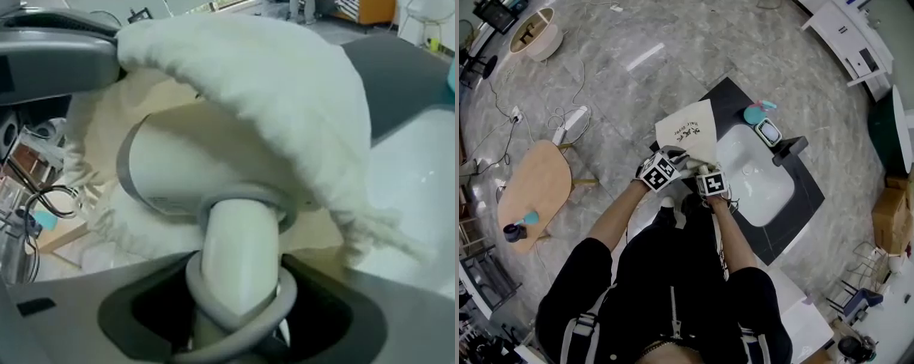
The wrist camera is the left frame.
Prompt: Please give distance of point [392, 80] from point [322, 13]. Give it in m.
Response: Approx. 3.10 metres

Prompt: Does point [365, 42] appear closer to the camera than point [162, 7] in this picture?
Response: Yep

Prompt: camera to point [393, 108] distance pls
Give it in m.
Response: Approx. 0.14 metres

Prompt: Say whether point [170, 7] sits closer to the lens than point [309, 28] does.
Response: Nope

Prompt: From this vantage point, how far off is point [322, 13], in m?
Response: Approx. 1.82 metres

